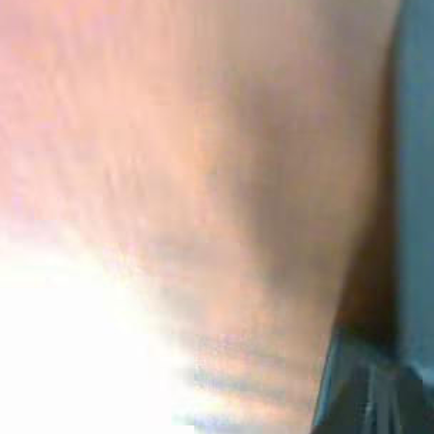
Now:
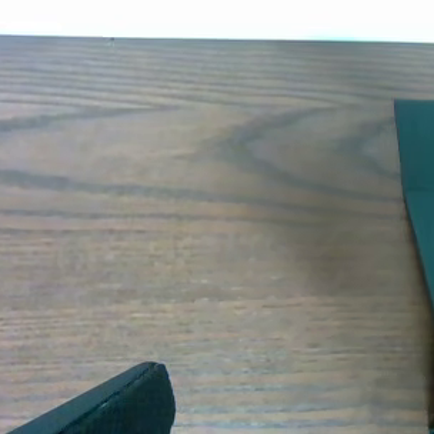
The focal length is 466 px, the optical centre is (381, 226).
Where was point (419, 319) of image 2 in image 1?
[362, 192]
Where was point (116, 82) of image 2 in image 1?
out of view
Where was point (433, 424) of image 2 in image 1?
[339, 324]
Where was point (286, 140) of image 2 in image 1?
out of view
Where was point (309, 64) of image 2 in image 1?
out of view
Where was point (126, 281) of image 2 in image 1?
out of view
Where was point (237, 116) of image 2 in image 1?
out of view
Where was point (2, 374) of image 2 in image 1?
out of view
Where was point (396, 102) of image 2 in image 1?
out of view
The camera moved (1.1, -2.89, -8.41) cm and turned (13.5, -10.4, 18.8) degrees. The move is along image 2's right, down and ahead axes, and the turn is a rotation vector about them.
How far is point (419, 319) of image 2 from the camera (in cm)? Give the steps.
In image 1: (362, 192)
Lens distortion: small
Corrected for the turn = (362, 192) rotated by (-13.5, 10.4, -18.8) degrees = (454, 295)
Parallax in x = 454 - 419 = 35 px
Pixels from centre = 454 - 381 = 73 px
Depth = (focal length * move right - pixels from centre * move ahead) / parallax = (466 * 1.1 - 73 * (-8.41)) / 35 = (512.6 - (-613.93)) / 35 = 1126.53 / 35 = 32.2 cm
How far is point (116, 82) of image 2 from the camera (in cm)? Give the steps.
In image 1: out of view, so can't triangulate
Depth ~ 34.4 cm
